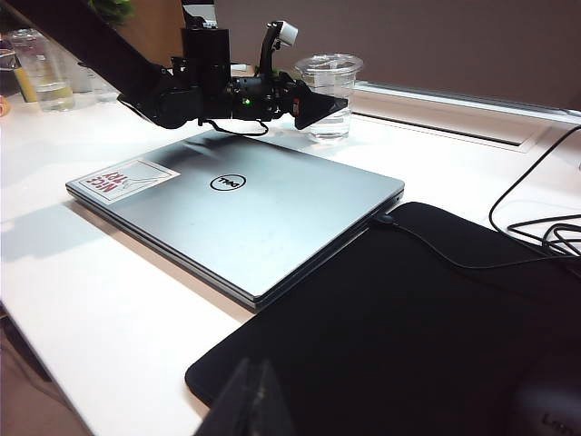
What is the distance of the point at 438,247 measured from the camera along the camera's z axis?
1.191 feet

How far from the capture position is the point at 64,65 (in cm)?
83.9

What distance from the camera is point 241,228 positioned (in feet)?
1.26

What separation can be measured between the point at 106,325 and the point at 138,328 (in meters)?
0.03

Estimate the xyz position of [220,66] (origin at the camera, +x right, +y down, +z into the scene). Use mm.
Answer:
(-96, -191, 528)

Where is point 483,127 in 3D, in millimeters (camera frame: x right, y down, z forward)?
(284, -135, 627)

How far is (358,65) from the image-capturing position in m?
0.56

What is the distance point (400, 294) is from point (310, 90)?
0.33 m

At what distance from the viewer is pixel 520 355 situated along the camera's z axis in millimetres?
262

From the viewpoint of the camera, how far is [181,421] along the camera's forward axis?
0.798ft

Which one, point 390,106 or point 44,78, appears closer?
point 390,106

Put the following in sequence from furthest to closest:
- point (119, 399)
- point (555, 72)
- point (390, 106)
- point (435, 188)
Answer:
point (390, 106) → point (555, 72) → point (435, 188) → point (119, 399)

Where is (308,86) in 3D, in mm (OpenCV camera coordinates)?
(16, -171, 544)

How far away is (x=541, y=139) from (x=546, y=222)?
9.12 inches

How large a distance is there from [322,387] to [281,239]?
5.79 inches

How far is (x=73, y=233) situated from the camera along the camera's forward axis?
0.43 m

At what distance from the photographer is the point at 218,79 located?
1.751 feet

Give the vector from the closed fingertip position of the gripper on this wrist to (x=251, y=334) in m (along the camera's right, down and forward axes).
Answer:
(-0.022, 0.044, 0.189)

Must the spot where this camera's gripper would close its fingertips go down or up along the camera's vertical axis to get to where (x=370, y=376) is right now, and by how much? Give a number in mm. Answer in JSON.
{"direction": "down", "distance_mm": 60}

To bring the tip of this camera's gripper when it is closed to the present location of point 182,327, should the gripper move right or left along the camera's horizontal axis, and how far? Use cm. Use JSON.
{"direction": "left", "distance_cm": 7.6}

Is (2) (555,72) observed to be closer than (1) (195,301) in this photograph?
No

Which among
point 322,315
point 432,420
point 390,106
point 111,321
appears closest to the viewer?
point 432,420

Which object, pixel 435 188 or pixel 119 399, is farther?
pixel 435 188

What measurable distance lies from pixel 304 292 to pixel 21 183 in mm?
443

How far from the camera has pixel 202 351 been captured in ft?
0.94

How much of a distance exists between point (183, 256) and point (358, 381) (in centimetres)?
18.3

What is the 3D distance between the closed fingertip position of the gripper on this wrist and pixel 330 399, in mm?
163
